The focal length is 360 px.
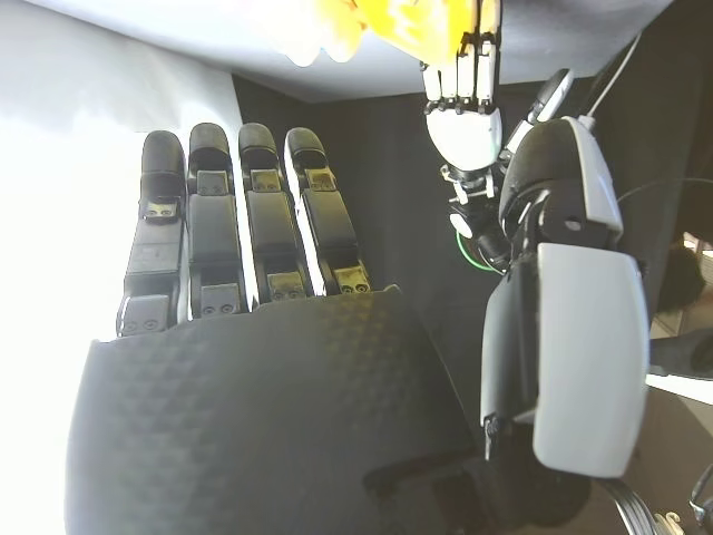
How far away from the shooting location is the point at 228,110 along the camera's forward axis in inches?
21.79

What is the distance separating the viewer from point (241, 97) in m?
0.582
